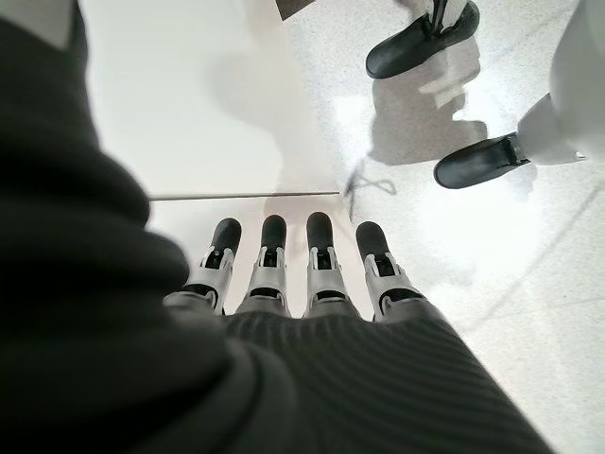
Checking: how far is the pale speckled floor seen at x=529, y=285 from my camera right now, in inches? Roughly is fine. 17 inches
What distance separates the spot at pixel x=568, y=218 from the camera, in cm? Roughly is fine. 42 centimeters
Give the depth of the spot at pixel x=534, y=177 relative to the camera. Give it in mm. 438 millimeters
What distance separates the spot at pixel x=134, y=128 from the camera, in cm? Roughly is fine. 14 centimeters
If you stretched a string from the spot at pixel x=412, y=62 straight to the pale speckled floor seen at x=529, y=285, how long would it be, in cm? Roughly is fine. 41 centimeters
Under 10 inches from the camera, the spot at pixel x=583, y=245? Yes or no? no
